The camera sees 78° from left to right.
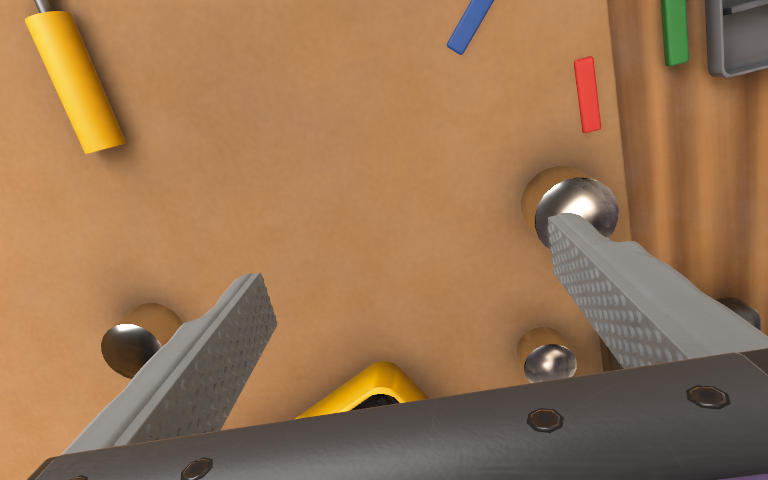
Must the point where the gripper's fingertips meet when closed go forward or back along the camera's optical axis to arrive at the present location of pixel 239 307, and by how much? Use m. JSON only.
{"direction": "back", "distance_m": 0.023}

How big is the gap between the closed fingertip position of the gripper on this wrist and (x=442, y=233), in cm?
18.2

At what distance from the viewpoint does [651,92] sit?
0.329m

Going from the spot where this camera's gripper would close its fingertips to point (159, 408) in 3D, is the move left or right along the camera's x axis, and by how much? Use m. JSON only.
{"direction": "left", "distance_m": 0.061}

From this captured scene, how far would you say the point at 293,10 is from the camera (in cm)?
31.7

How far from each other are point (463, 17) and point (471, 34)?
1.2 centimetres

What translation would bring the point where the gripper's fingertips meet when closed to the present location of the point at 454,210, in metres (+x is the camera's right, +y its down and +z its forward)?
(0.045, -0.035, 0.172)

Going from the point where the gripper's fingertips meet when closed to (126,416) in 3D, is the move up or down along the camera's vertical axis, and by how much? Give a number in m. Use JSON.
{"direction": "down", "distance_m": 0.027}

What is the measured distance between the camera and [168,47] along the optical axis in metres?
0.329

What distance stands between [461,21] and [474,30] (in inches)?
0.41

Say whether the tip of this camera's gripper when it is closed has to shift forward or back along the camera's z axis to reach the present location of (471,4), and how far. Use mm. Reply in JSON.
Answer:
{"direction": "forward", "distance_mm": 124}

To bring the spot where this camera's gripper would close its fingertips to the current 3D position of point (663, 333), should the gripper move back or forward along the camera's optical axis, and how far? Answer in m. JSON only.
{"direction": "back", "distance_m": 0.090}

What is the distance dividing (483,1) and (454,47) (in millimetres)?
33

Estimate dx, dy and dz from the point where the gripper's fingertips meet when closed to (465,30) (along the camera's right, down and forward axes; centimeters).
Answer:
(4.6, -15.1, 12.9)

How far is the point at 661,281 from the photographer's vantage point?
0.367 feet

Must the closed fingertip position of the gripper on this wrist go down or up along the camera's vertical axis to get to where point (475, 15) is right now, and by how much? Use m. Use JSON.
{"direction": "up", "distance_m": 0.160}

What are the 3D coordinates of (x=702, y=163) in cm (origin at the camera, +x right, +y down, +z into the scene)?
(22.9, -5.5, 34.3)

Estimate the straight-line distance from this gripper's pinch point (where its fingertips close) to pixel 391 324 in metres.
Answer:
0.213

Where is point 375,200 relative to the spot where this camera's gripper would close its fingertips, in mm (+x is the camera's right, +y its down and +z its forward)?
(-15, -43, 172)

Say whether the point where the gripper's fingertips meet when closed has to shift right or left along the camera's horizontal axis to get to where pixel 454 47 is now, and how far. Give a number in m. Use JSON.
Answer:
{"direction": "right", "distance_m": 0.039}
